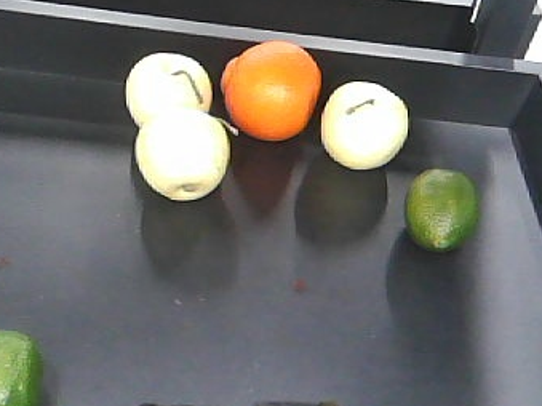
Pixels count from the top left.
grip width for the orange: 9.1 cm
